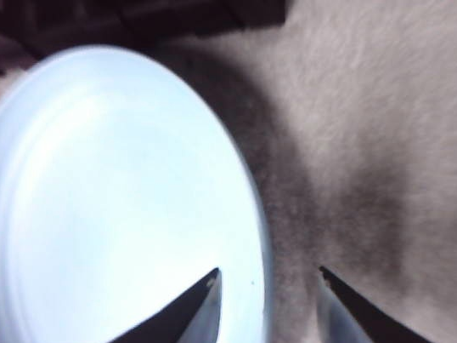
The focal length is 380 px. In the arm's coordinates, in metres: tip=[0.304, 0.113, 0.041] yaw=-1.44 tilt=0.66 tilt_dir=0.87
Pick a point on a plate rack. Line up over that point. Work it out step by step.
Plate rack: pixel (194, 13)
Where the gripper would land: (308, 285)
Gap right in the picture: about -0.042 m
Gap up in the picture: about 0.110 m
Picture right, in the arm's axes = (cos(yaw), sin(yaw)) = (cos(-1.44), sin(-1.44)) = (0.130, -0.991)
Picture up, in the arm's axes = (-sin(yaw), cos(yaw)) = (0.991, 0.130)
Move = gap right * picture right + gap up * picture up = -0.042 * (0.130, -0.991) + 0.110 * (0.991, 0.130) = (0.104, 0.056) m
New position = tip + move = (0.304, 0.113) + (0.104, 0.056) = (0.408, 0.169) m
Distance to move = sqrt(0.104^2 + 0.056^2) = 0.118 m
Lined up already (within 0.02 m)? 0.118 >= 0.02, so no
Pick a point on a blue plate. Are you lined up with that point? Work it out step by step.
Blue plate: pixel (110, 214)
Where the gripper would land: (308, 285)
Gap right in the picture: about -0.108 m
Gap up in the picture: about 0.030 m
Picture right, in the arm's axes = (cos(yaw), sin(yaw)) = (cos(-1.44), sin(-1.44)) = (0.130, -0.991)
Picture up, in the arm's axes = (-sin(yaw), cos(yaw)) = (0.991, 0.130)
Move = gap right * picture right + gap up * picture up = -0.108 * (0.130, -0.991) + 0.030 * (0.991, 0.130) = (0.016, 0.111) m
New position = tip + move = (0.304, 0.113) + (0.016, 0.111) = (0.320, 0.224) m
Distance to move = sqrt(0.016^2 + 0.111^2) = 0.112 m
Lined up (within 0.02 m)? 0.112 >= 0.02, so no
